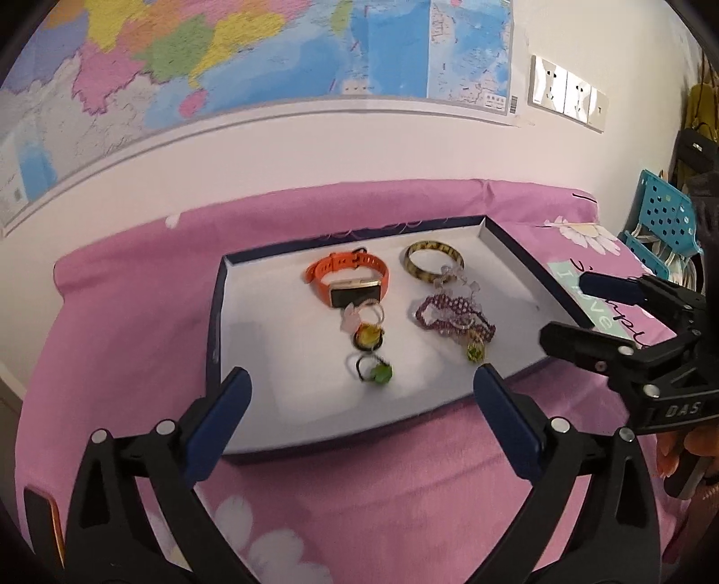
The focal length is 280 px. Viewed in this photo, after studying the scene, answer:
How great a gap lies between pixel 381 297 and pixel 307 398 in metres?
0.10

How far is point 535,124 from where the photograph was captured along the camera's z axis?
0.32 metres

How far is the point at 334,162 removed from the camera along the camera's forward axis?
312 millimetres

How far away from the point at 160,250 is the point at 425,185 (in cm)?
36.3

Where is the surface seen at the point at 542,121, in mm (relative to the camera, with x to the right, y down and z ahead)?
(295, -277, 316)

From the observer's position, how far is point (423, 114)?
29.2 centimetres

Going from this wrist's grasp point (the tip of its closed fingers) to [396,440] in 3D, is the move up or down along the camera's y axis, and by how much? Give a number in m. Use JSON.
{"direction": "down", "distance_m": 0.059}

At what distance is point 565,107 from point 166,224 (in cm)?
63.9

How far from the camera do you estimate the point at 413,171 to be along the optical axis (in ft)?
1.13

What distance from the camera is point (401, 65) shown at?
24.2 cm

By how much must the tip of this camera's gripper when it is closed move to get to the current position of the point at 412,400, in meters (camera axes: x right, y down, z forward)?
(0.034, 0.039, 0.043)

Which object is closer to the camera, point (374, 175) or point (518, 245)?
point (518, 245)

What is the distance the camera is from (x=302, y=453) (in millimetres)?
135

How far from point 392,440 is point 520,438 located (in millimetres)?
103

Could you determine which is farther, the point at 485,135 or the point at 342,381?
the point at 485,135

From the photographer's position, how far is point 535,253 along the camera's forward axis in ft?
0.97

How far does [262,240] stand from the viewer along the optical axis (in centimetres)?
32.4

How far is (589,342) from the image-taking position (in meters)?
0.09

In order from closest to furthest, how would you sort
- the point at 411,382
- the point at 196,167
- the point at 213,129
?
the point at 411,382, the point at 213,129, the point at 196,167

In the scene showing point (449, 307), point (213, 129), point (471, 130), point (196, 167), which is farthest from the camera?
point (471, 130)

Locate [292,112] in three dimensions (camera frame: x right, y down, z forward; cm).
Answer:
(-7.8, -20.1, 25.7)

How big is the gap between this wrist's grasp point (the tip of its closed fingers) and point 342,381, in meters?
0.06

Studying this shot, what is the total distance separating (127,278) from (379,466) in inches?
14.55

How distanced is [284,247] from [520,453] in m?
0.25

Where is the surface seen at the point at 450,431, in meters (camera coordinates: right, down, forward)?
(0.058, 0.092, 0.156)

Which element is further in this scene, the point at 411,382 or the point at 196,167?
the point at 196,167

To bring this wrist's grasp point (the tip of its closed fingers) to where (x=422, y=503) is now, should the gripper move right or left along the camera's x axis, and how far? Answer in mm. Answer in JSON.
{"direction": "right", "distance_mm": 35}
